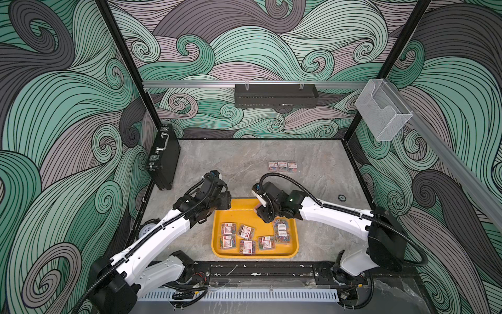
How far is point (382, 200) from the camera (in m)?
0.952
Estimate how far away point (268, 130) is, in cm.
123.3
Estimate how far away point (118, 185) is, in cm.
83.4
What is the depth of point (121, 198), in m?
0.855
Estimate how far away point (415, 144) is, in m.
0.772
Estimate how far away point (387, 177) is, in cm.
92.5
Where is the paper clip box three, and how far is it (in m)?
(282, 166), 1.071 m
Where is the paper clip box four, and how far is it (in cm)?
(227, 229), 84.1 cm
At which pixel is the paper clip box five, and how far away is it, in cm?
(246, 232), 82.7 cm
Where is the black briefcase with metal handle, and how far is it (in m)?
(161, 165), 0.864 m
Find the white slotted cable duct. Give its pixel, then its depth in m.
(255, 295), 0.706 m
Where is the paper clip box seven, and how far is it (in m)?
(246, 247), 0.789 m
